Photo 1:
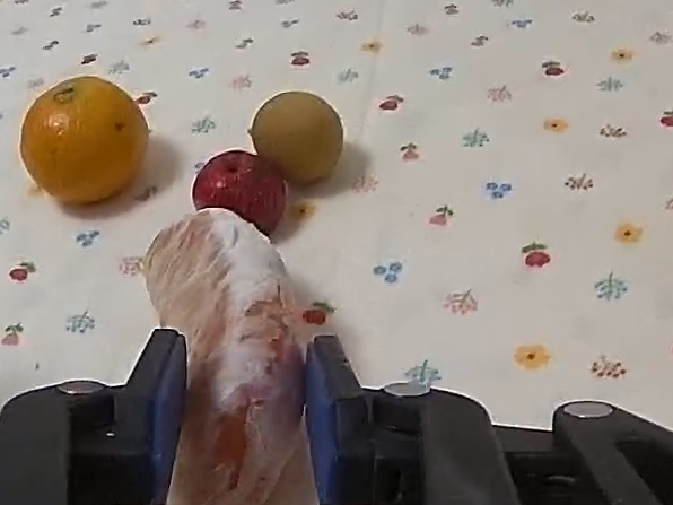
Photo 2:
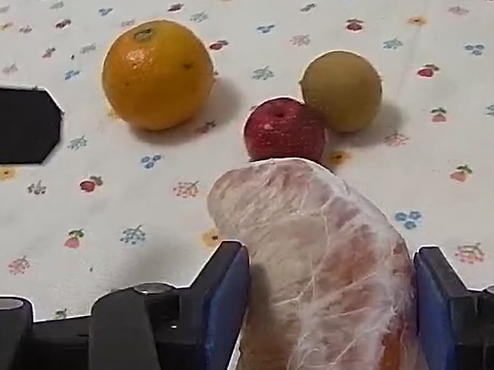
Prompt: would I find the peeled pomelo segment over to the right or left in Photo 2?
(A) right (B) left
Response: (A) right

